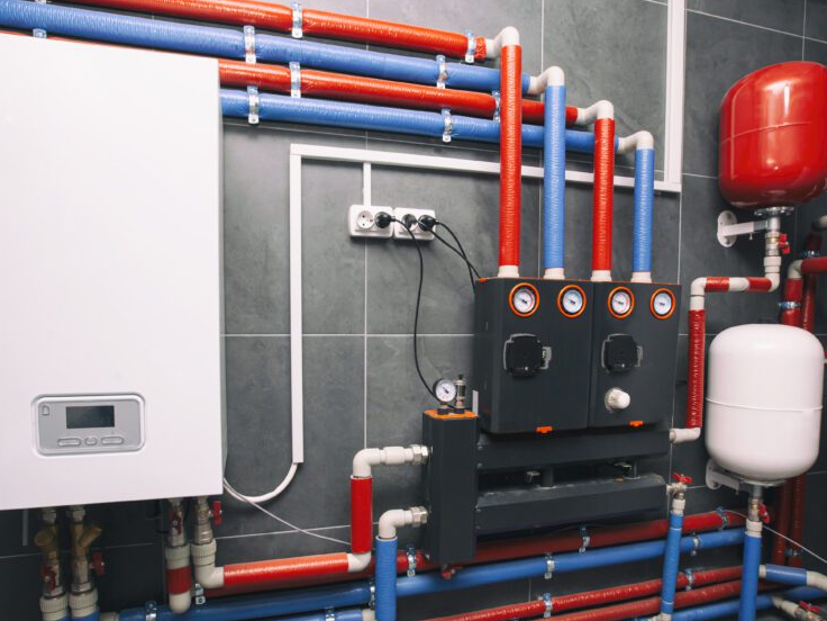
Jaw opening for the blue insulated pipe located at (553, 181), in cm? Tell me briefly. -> Approximately 4.2 cm.
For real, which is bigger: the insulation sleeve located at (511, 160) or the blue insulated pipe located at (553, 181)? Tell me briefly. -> The insulation sleeve, I'd say.
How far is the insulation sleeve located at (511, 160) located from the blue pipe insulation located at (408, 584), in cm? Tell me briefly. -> 79.4 cm
